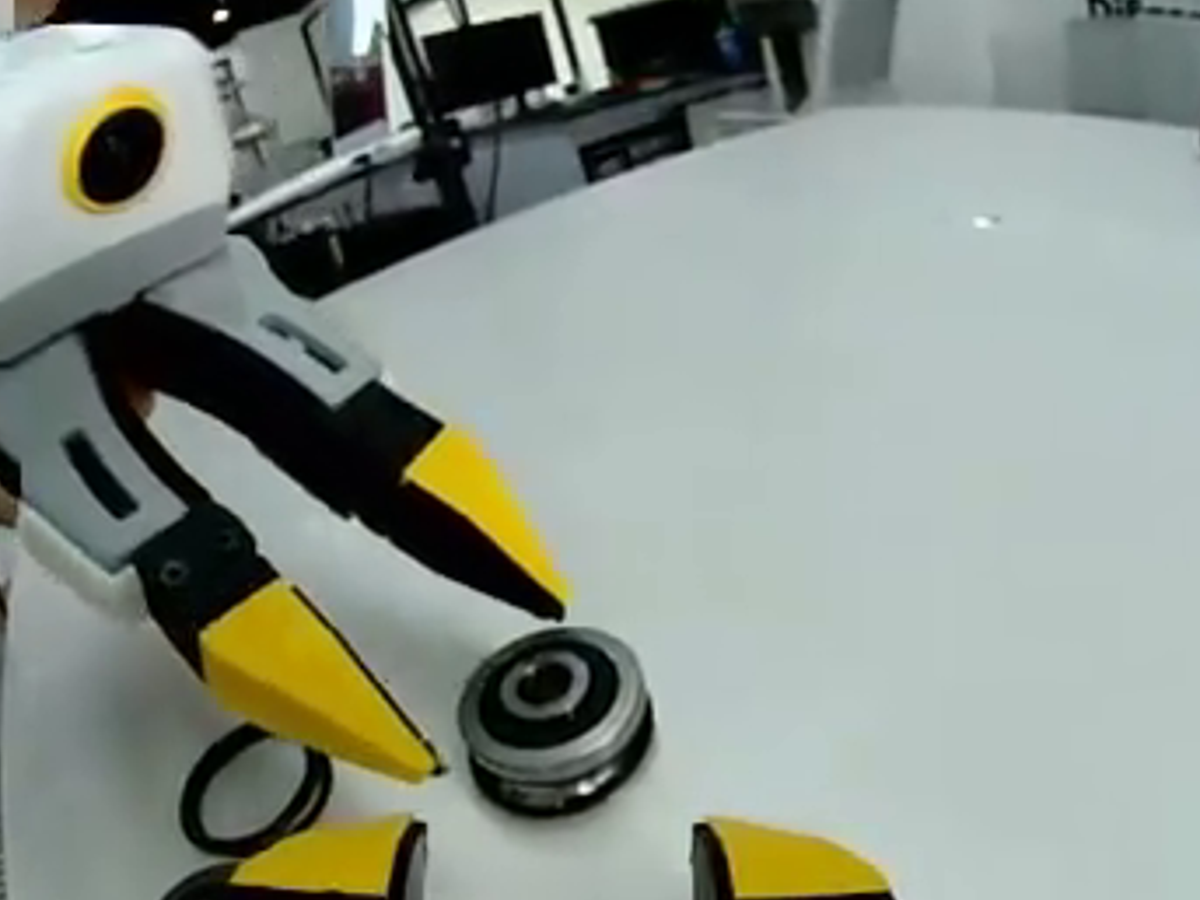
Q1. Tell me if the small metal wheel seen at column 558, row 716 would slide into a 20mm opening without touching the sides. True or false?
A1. false

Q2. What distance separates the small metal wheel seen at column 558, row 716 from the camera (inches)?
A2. I'd say 5.8in.

